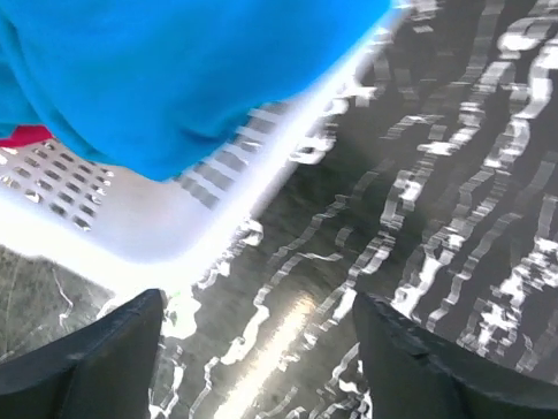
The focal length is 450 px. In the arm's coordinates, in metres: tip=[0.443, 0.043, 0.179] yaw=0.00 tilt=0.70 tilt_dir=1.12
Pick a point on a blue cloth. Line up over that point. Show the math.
Blue cloth: pixel (142, 61)
Spot straight below the gripper: (218, 259)
Gap right in the picture ≈ -0.029 m
Gap up in the picture ≈ 0.081 m
Picture right, in the arm's axes = (cos(yaw), sin(yaw)) = (cos(0.00), sin(0.00)) = (1.000, 0.000)
Picture up, in the arm's axes = (-sin(yaw), cos(yaw)) = (0.000, 1.000)
Move = gap right × picture right + gap up × picture up = -0.029 × (1.000, 0.000) + 0.081 × (0.000, 1.000) = (-0.029, 0.081) m
New position = tip + move = (0.443, 0.043) + (-0.029, 0.081) = (0.414, 0.124) m
Length of the move = √((-0.029)² + 0.081²) = 0.086 m
Lined up to begin with (within 0.02 m)? 0.086 ≥ 0.02, so no
